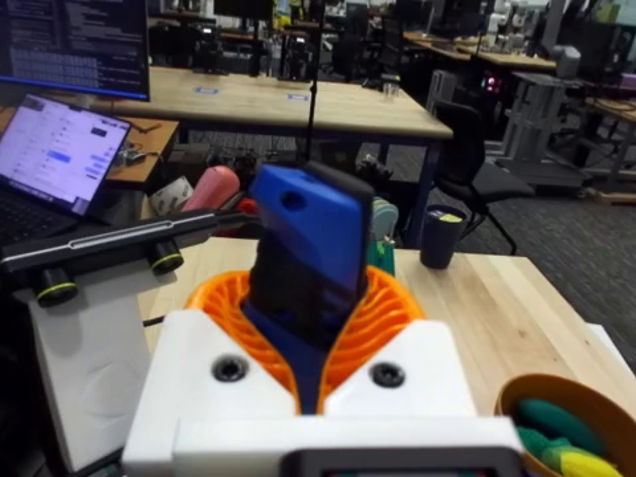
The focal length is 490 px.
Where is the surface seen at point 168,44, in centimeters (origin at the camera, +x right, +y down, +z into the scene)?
(-102.9, -134.1, 328.5)

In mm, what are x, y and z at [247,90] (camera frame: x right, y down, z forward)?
(-366, -761, 2469)

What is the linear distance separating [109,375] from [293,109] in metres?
2.092

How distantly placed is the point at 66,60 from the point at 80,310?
1.451m

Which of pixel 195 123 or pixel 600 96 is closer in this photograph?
pixel 195 123

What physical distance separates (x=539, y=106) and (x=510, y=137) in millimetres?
320

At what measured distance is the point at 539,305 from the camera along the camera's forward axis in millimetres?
822

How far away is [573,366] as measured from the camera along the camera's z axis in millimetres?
696

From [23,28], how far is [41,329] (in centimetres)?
152.5

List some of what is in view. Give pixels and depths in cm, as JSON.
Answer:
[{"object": "monitor", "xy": [64, 39], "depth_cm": 140.4}, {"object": "open laptop", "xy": [28, 167], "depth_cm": 96.6}]

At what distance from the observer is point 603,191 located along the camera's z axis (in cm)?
375.5

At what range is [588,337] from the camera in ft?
2.512

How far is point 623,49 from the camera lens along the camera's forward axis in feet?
11.364

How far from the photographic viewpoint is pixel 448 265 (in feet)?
2.942

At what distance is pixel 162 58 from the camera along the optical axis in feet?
10.923

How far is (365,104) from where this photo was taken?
246.4cm

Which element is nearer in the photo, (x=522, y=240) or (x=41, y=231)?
(x=41, y=231)

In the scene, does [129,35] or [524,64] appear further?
[524,64]
